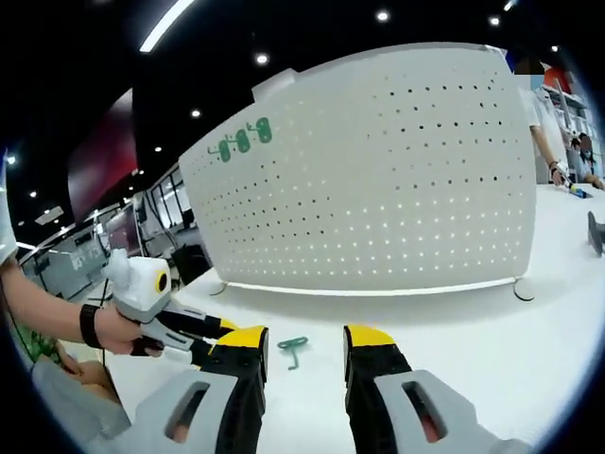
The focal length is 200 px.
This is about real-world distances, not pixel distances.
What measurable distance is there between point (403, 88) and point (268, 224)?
1.043 ft

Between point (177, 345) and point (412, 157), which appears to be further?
point (412, 157)

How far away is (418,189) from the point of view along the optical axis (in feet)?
0.771

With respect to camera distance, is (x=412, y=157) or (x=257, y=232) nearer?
(x=412, y=157)

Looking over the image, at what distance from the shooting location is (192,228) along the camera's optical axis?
2.421 m

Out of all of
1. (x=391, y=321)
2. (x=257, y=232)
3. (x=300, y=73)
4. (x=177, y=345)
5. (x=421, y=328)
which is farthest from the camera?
(x=300, y=73)

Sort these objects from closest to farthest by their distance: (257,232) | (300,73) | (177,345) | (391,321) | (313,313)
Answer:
(177,345) < (391,321) < (313,313) < (257,232) < (300,73)

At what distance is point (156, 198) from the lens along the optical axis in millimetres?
4877

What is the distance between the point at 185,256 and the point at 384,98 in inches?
107.03

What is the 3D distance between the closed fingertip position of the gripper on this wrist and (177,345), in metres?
0.165

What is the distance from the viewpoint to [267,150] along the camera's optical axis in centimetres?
30.8

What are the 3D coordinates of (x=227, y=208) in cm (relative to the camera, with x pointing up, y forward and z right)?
(5.5, 40.2, -16.7)

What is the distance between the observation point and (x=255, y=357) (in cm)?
7.0

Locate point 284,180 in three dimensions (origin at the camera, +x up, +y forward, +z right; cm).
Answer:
(8.8, 31.8, -3.5)

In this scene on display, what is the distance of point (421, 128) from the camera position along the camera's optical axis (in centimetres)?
20.1

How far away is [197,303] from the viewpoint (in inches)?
17.80

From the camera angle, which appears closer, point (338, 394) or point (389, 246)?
point (338, 394)

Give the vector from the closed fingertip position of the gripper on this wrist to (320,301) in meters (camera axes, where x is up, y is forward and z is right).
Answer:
(-0.069, 0.228, 0.017)

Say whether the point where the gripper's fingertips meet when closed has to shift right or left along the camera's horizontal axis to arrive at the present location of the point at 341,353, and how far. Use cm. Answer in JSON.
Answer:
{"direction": "right", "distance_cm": 3.7}

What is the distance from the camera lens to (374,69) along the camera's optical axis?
19.0 cm

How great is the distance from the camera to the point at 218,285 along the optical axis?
1.737 feet

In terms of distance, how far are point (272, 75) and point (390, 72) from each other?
330.1cm

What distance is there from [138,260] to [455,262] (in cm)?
43.1

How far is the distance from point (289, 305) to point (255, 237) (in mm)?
150

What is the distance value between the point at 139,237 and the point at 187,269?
203.7 cm

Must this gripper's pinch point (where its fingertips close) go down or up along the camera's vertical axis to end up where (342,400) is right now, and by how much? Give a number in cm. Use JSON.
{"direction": "down", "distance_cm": 12.7}

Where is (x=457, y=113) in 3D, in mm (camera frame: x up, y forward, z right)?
(158, 167, 197)
